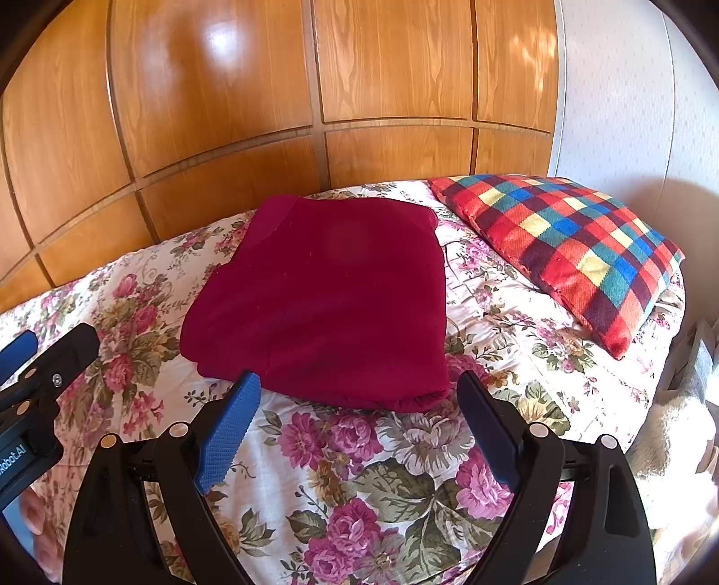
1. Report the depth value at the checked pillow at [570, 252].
25.3 cm
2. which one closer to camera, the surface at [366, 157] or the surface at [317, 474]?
The surface at [317, 474]
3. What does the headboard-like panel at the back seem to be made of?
It seems to be made of wood.
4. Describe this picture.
A dark red folded cloth item lies on a floral bedspread beside a colorful checked pillow, with wooden panels behind and a black gripper in front.
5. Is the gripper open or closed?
The gripper is open.
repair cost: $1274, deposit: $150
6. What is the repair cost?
$1274
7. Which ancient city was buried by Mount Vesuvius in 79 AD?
Pompeii was buried by the eruption of Mount Vesuvius.
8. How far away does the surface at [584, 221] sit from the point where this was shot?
29.0 cm
